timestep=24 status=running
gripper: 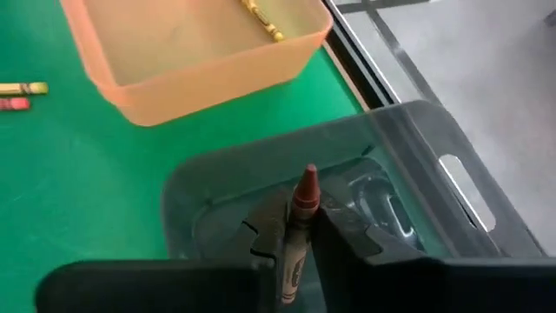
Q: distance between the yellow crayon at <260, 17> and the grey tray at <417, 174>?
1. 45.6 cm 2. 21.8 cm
2
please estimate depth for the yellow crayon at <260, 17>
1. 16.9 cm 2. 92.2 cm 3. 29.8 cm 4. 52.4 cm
3
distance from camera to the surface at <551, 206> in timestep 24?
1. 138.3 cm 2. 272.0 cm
1
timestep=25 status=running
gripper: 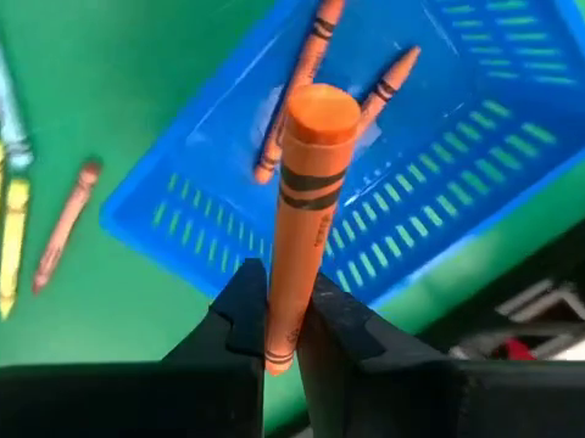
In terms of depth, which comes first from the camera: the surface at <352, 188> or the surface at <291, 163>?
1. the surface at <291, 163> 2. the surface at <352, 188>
1
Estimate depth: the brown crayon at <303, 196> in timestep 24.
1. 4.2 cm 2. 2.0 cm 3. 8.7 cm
3
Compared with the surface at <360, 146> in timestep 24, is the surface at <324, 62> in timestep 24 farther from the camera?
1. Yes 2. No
1
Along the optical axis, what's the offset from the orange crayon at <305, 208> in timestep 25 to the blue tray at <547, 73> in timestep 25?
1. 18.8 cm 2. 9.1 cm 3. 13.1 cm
2
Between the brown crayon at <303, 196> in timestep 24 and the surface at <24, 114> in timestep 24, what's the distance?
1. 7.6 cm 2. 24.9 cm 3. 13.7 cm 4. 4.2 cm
2
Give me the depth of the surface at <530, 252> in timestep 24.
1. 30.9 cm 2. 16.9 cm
2
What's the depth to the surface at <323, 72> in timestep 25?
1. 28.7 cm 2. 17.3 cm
2
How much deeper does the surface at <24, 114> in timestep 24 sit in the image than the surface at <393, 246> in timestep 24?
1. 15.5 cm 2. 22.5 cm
1
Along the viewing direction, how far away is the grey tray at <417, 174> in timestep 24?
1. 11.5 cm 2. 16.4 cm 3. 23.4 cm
3
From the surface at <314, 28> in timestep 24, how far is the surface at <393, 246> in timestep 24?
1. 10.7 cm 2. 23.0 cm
2
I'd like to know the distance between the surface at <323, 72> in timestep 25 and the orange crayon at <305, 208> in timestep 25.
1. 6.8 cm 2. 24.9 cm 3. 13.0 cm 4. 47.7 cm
3
